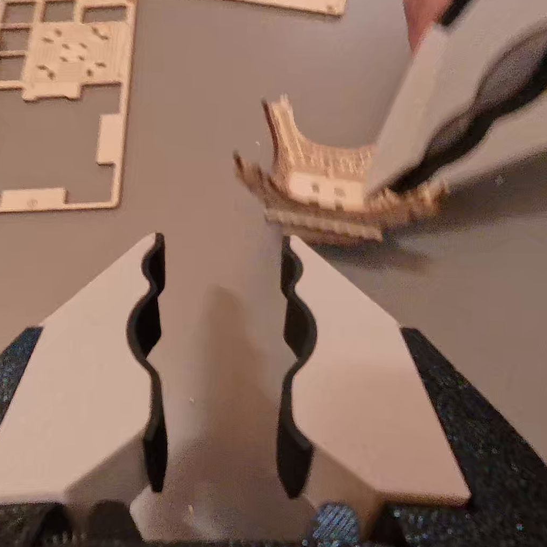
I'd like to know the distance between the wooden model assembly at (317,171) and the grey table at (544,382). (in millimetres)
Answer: roughly 132 mm
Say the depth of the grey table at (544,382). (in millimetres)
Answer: roughly 197 mm
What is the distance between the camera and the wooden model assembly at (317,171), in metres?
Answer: roughly 0.195 m
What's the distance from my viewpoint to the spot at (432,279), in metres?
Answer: roughly 0.214 m
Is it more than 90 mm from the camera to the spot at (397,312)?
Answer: yes
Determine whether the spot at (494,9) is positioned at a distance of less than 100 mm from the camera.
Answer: no
